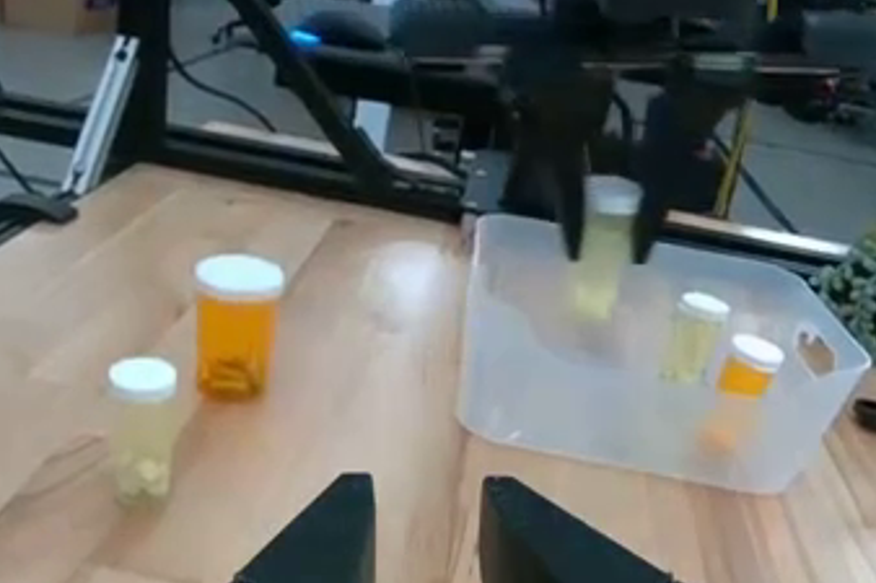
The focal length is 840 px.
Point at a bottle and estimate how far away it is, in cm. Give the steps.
Position in the image: (141, 374)
Edge pixels: (112, 431), (177, 431)
Size in pixels = 177 - 112 = 65 px
Real size ≈ 2.6 cm
Distance from the camera = focal length × real size / size in pixels = 840 × 2.6 / 65 = 33.6 cm
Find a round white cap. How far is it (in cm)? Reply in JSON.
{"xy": [758, 353], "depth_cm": 42.7}
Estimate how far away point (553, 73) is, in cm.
32.1
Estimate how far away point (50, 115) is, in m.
0.79
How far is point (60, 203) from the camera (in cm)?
63.6
